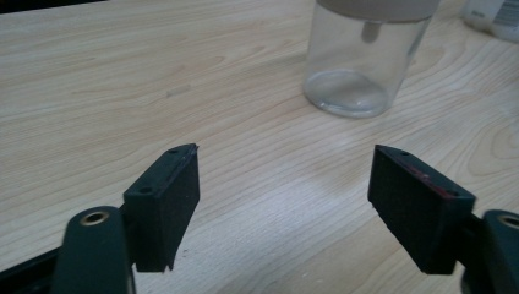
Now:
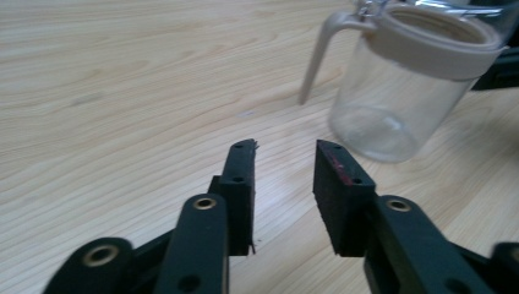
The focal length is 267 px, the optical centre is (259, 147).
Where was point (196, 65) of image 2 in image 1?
[268, 59]
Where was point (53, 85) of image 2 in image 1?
[147, 80]
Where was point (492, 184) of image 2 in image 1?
out of view
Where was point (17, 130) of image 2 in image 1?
[125, 118]
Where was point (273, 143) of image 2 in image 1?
[356, 130]
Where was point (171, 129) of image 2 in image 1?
[256, 116]
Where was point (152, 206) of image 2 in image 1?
[250, 185]
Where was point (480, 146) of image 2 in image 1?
out of view
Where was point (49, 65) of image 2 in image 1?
[141, 63]
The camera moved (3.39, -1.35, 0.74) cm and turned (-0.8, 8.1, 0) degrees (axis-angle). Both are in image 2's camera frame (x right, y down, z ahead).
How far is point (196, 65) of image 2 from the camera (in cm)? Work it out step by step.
Match in image 1: (268, 59)
Lens distortion: small
With the camera's turn undone = (268, 59) rotated by (0.8, -8.1, 0) degrees = (230, 54)
Parallax in x = 230 - 196 = 34 px
Pixels from centre = 230 - 259 = -29 px
Depth = (focal length · move right - pixels from centre · move ahead) / parallax = (267 · 3.39 - (-29) · 0.74) / 34 = (905.13 - (-21.46)) / 34 = 926.59 / 34 = 27.3 cm
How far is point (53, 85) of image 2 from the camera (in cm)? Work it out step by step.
Match in image 1: (147, 80)
Lens distortion: small
With the camera's turn undone = (147, 80) rotated by (0.8, -8.1, 0) degrees = (99, 71)
Parallax in x = 99 - 53 = 46 px
Pixels from centre = 99 - 259 = -160 px
Depth = (focal length · move right - pixels from centre · move ahead) / parallax = (267 · 3.39 - (-160) · 0.74) / 46 = (905.13 - (-118.4)) / 46 = 1023.53 / 46 = 22.3 cm
